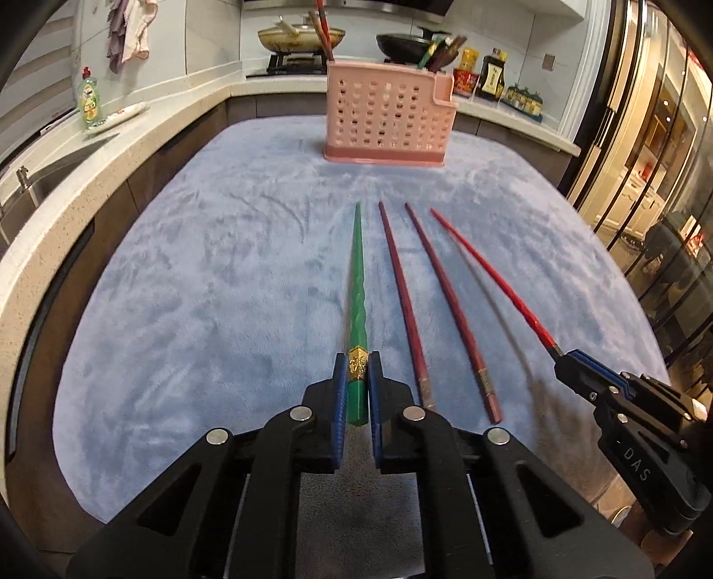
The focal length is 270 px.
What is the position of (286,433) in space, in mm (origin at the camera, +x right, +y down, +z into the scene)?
(-19, 38, 64)

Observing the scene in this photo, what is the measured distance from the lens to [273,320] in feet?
0.614

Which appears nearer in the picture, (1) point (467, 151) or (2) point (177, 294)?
(2) point (177, 294)

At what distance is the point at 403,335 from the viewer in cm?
19.0

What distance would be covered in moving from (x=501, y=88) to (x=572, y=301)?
1.254 meters

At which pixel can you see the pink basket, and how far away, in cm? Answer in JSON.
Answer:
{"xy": [388, 116], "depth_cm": 31.1}

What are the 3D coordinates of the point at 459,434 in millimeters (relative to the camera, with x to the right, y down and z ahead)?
(29, 41, 66)

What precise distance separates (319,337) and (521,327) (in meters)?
0.166

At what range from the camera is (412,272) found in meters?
0.230

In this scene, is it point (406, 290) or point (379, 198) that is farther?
point (379, 198)

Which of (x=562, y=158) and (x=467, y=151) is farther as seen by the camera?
(x=562, y=158)

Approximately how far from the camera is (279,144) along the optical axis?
1.289ft

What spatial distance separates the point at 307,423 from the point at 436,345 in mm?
135

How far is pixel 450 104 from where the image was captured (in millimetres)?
305

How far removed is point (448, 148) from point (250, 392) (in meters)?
0.501

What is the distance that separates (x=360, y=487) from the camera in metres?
0.122

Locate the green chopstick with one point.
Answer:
(357,285)

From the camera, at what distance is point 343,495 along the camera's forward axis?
0.389 ft

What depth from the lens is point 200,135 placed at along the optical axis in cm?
48.4

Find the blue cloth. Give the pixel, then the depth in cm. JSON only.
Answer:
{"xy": [201, 276], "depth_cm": 20.4}
